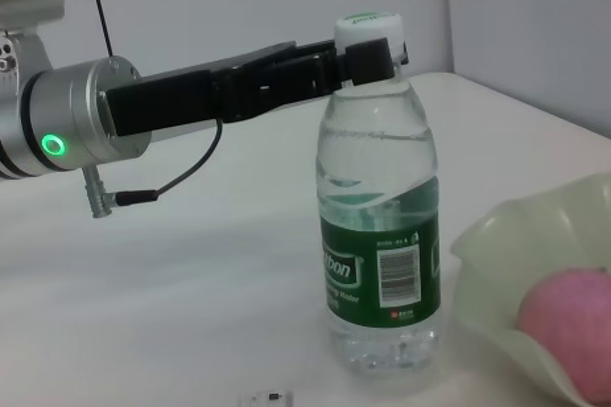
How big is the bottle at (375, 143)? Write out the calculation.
Physical span: about 18.1 cm
Edges: (373, 13), (381, 371)
Span in pixels = sqrt((381 - 373)^2 + (371 - 13)^2) = 358 px
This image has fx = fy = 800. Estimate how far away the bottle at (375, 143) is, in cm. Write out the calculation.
Depth = focal length * physical span / span in pixels = 800 * 18.1 / 358 = 40.4 cm
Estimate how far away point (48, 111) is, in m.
0.413
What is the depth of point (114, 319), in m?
0.523
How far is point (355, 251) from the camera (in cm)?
38.6
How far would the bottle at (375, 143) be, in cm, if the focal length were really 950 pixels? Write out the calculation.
Depth = focal length * physical span / span in pixels = 950 * 18.1 / 358 = 48.0 cm
